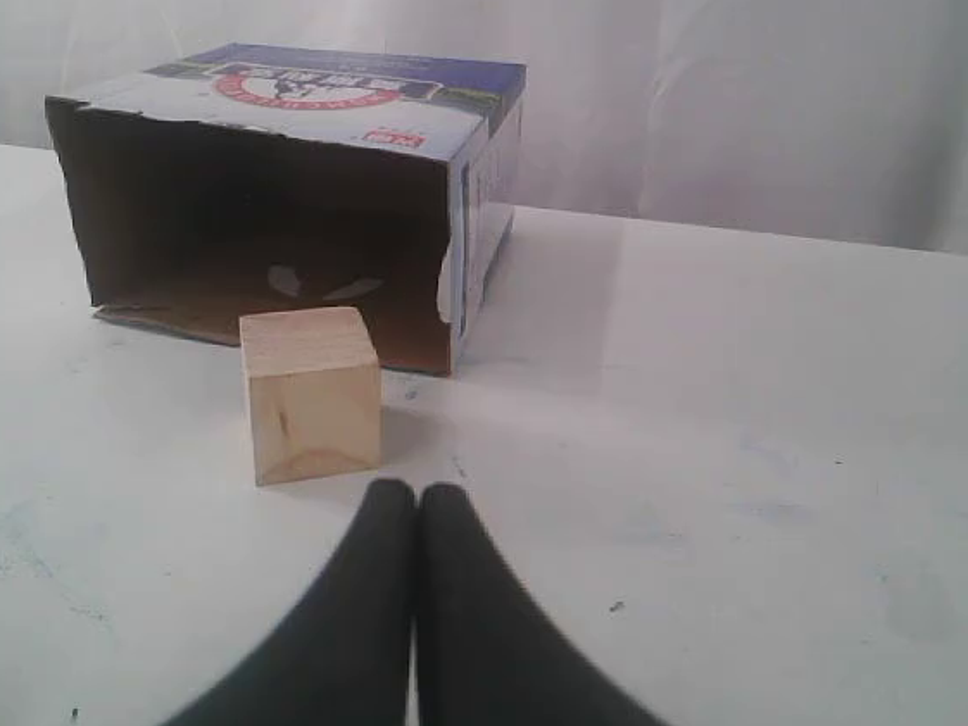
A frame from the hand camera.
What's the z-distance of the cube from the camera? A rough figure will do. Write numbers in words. Thirty-nine centimetres
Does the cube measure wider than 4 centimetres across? Yes
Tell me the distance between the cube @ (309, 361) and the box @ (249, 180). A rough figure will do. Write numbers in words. Thirty-five centimetres
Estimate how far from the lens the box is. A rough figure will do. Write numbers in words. Seventy centimetres
